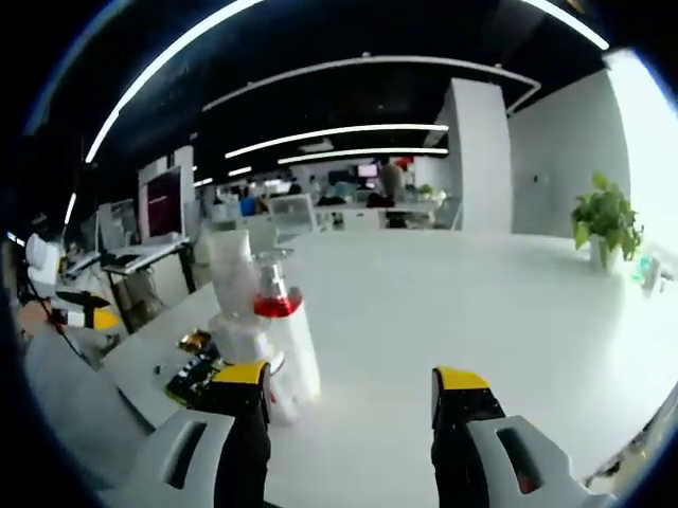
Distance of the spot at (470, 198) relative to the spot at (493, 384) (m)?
Approximately 2.831 m.
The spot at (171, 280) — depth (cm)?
I'd say 157.8 cm.
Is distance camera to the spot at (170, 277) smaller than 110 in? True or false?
true
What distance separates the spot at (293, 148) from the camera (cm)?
The spot at (293, 148) sits about 478.7 cm away.
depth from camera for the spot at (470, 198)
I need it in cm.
It's roughly 249.0 cm from the lens.
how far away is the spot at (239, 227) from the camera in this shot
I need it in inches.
The depth is 110.1 in.
